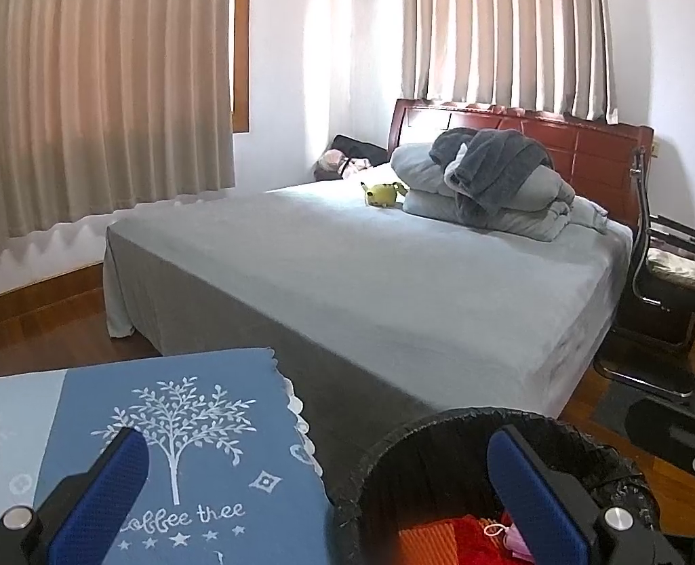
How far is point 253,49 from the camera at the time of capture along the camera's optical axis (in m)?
2.46

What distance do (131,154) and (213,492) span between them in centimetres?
211.9

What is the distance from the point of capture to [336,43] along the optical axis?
300.2 centimetres

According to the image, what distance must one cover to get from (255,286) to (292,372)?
0.25 m

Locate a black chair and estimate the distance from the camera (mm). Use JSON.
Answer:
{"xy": [668, 294], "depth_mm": 1270}

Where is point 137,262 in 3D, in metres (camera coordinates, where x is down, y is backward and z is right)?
(-0.090, -1.439, -0.788)

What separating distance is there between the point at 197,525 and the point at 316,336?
1.702 feet

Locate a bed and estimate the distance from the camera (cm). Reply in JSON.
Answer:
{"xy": [384, 279], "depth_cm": 103.4}

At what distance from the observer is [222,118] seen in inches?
92.15

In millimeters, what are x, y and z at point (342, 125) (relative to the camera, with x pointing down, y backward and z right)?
(-1302, -3282, -32)

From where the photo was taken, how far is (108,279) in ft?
5.34

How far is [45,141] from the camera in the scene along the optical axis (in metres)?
1.59

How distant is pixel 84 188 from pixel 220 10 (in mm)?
1344

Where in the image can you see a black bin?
(371,524)

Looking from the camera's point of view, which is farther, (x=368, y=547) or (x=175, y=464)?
(x=175, y=464)

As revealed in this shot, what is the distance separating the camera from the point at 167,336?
135.1 cm

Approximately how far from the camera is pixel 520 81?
87.11 inches

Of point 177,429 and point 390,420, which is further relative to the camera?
point 390,420

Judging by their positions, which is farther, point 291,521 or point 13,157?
point 13,157

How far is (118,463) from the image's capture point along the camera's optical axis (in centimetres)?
8.7
